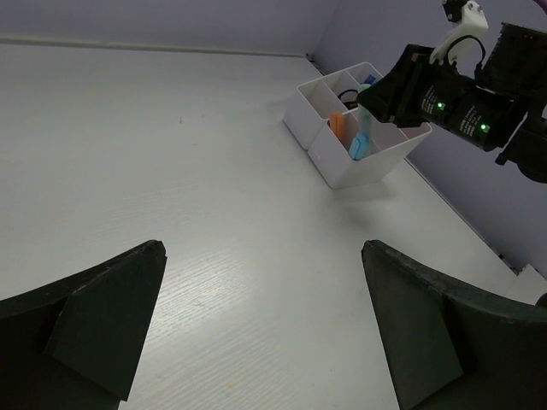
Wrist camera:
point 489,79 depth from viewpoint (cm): 34.6
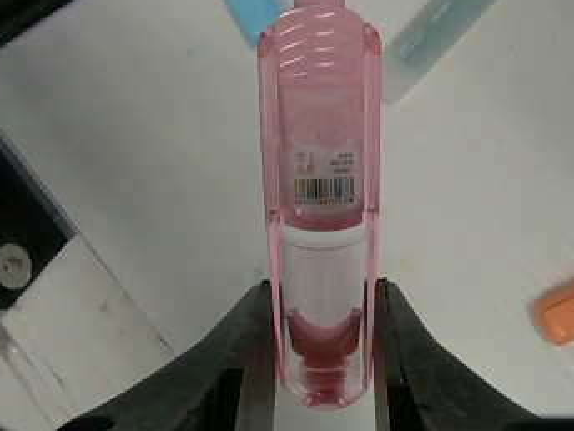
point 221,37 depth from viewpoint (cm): 38.4
